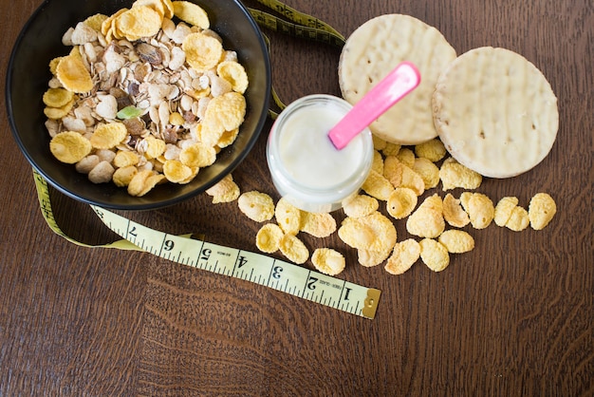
Input: Could you estimate how far the yellow tape measure at (227,261) is from the camera in cm? Answer in a sentence.
Output: The camera is 57.5 centimetres from the yellow tape measure at (227,261).
Input: Depth reading at the clear glass at (316,155) in cm? Tell me briefly.
Output: Around 55.1 centimetres.
Input: Tell me the distance between the clear glass at (316,155) and the round rice cake at (385,57). [cm] Tell me briefly.
Output: Approximately 9.4 centimetres.
Input: Distance between the yellow tape measure at (227,261) and the spot at (568,246) please
[cm] Tell me briefly.
Output: Estimated: 23.6 centimetres.
Input: Find the distance between the spot at (39,330) and the spot at (280,99). [cm] Tell me briefly.
Output: Looks like 22.6 centimetres.
